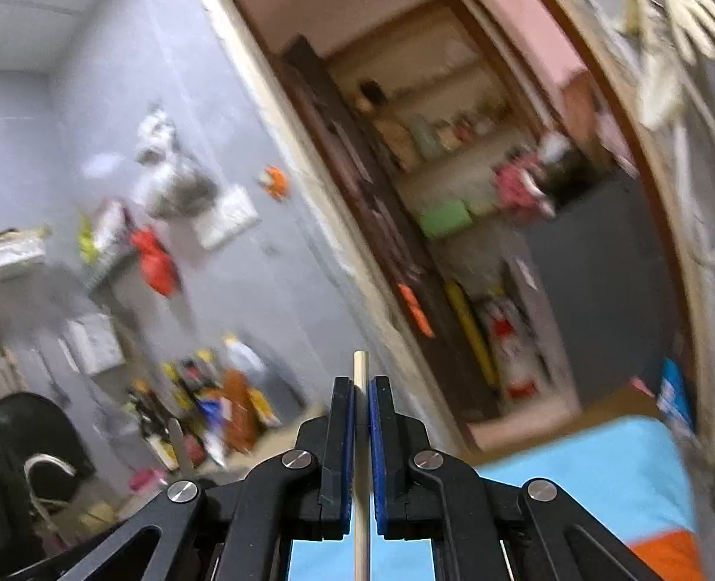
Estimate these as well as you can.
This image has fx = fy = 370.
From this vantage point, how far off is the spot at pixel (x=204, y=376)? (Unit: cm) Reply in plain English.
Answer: The spot at pixel (x=204, y=376) appears at a camera distance of 93.6 cm.
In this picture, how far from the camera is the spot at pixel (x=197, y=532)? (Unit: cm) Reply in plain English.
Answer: The estimated depth of the spot at pixel (x=197, y=532) from the camera is 5.5 cm.
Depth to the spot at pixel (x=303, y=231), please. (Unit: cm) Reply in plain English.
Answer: Along the camera's viewing axis, the spot at pixel (x=303, y=231) is 78.0 cm out.
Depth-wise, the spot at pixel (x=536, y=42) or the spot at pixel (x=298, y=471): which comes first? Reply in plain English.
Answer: Of the spot at pixel (x=536, y=42) and the spot at pixel (x=298, y=471), nearest the camera position is the spot at pixel (x=298, y=471).
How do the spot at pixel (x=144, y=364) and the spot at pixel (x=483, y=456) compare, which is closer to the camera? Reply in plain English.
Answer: For the spot at pixel (x=144, y=364) versus the spot at pixel (x=483, y=456), closer to the camera is the spot at pixel (x=483, y=456).
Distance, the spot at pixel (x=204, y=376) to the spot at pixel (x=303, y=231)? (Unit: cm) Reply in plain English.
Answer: The actual distance between the spot at pixel (x=204, y=376) and the spot at pixel (x=303, y=231) is close to 50.3 cm.
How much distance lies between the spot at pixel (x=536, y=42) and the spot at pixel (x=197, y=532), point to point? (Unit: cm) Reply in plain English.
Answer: Taking depth into account, the spot at pixel (x=536, y=42) and the spot at pixel (x=197, y=532) are 170.7 cm apart.
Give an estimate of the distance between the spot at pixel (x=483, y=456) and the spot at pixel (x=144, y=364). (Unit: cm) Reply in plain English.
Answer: Measured point to point, the spot at pixel (x=483, y=456) and the spot at pixel (x=144, y=364) are 102.8 cm apart.
